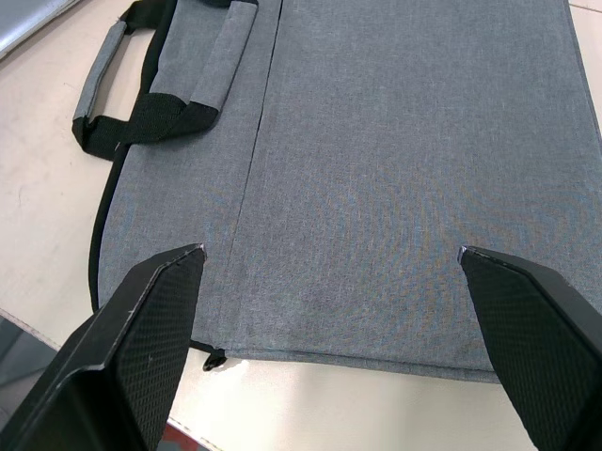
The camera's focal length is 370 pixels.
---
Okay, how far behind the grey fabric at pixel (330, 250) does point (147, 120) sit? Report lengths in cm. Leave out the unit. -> 3.0
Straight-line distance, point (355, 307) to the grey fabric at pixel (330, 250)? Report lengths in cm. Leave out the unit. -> 3.0
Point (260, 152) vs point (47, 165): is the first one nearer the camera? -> Yes.
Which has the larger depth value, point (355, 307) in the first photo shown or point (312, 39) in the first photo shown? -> point (312, 39) in the first photo shown
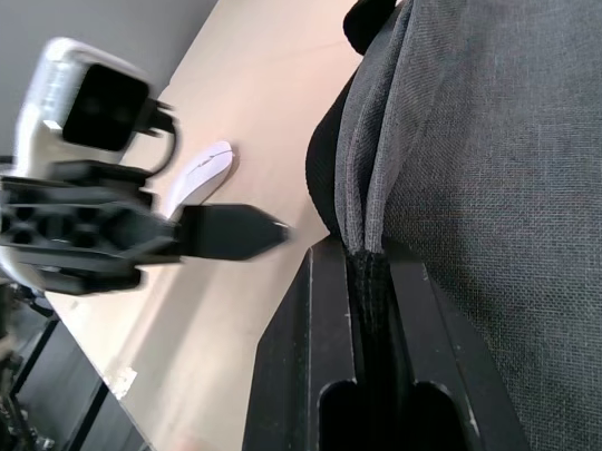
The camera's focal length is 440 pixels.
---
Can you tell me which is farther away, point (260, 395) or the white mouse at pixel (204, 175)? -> white mouse at pixel (204, 175)
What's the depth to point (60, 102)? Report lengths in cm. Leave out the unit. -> 19.6
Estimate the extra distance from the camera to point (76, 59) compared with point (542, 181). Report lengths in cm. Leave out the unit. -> 8.7
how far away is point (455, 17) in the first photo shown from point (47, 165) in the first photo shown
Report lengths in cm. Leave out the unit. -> 28.5
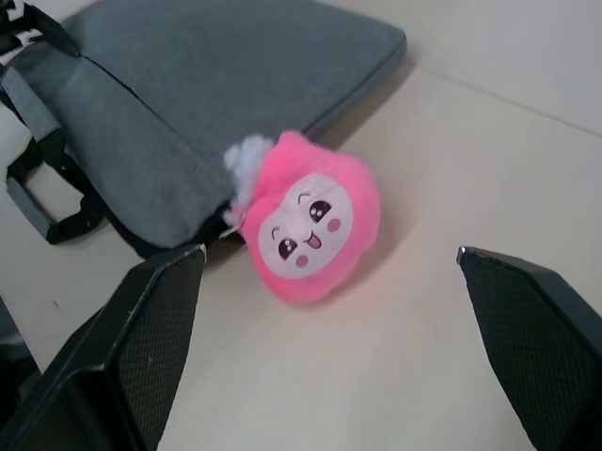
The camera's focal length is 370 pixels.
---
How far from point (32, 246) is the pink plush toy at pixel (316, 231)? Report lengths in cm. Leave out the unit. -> 25.9
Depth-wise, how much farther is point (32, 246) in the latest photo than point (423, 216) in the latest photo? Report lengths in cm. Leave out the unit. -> 7.4
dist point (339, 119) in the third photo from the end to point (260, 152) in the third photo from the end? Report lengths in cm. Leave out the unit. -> 4.9
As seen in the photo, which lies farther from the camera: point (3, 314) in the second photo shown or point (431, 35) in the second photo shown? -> point (3, 314) in the second photo shown
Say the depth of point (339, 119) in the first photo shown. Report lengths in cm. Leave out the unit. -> 20.8
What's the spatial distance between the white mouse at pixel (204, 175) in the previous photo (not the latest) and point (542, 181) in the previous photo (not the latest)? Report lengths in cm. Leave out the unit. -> 37.2
